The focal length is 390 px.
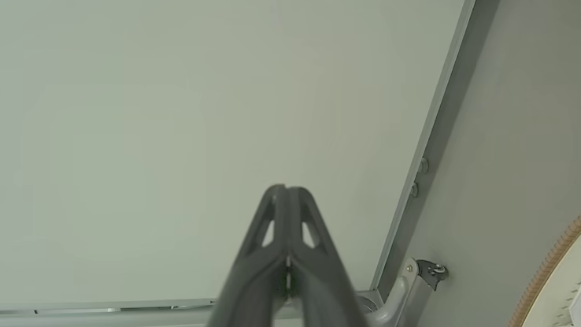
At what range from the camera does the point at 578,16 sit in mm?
538

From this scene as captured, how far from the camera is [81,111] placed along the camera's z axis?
0.66 m

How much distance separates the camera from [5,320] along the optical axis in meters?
0.80

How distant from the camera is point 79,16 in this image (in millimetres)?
584

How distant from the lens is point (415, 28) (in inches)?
26.67

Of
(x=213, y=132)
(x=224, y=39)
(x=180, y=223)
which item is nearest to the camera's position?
(x=224, y=39)

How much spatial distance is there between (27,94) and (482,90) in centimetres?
80.3

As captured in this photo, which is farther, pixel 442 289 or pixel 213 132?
pixel 442 289

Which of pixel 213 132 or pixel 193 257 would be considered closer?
pixel 213 132

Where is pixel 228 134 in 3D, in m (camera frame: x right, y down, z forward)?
(-0.117, -0.055, 0.732)

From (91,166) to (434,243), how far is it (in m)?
0.74

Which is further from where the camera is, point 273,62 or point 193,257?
point 193,257

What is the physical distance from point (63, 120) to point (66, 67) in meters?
0.10

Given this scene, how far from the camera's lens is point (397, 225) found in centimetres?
92.7

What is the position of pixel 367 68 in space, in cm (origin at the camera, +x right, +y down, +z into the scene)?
(13.8, -17.0, 70.3)

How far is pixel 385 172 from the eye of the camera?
0.83m

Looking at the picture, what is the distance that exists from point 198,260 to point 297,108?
42.9 cm

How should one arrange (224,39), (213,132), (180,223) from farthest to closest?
(180,223), (213,132), (224,39)

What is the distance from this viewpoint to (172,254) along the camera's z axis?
2.835ft

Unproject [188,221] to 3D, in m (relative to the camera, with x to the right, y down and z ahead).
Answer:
(-0.219, 0.126, 0.824)

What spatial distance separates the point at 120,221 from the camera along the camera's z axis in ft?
2.60

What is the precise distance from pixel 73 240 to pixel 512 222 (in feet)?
2.77

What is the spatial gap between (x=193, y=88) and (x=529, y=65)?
1.813ft
